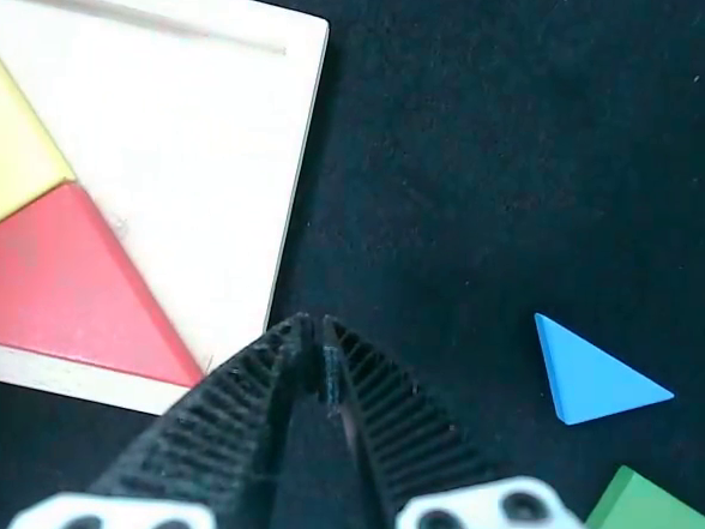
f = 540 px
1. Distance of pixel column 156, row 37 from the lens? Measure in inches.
6.3 inches
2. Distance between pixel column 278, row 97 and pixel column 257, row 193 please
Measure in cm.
2.9 centimeters
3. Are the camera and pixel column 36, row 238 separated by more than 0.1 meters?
yes
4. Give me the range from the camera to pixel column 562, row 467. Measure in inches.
6.8 inches
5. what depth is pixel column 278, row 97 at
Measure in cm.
16.1 centimeters
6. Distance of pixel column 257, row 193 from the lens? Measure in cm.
16.2 centimeters
